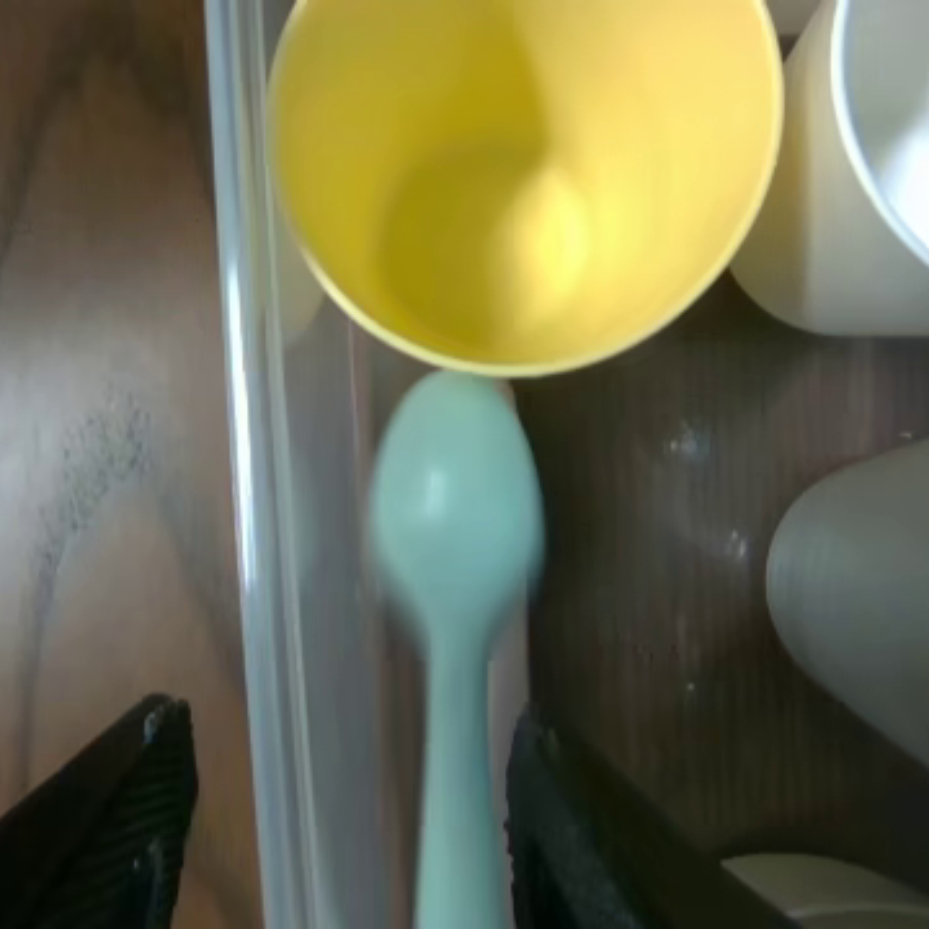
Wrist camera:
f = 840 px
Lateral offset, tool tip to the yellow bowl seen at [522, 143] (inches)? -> Right by 1.6 in
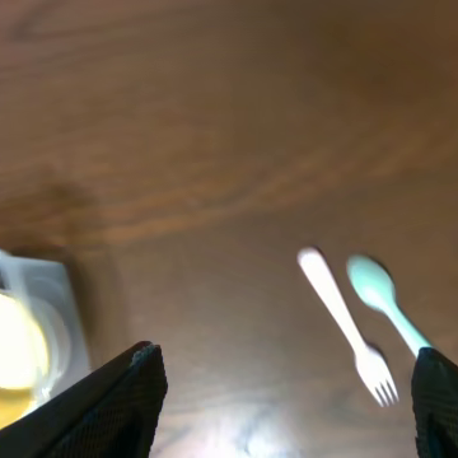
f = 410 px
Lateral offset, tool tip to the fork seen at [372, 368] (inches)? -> Right by 3.2 in
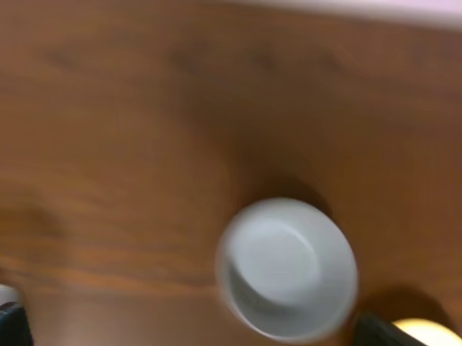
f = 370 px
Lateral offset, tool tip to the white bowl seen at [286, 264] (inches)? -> Right by 3.9 in
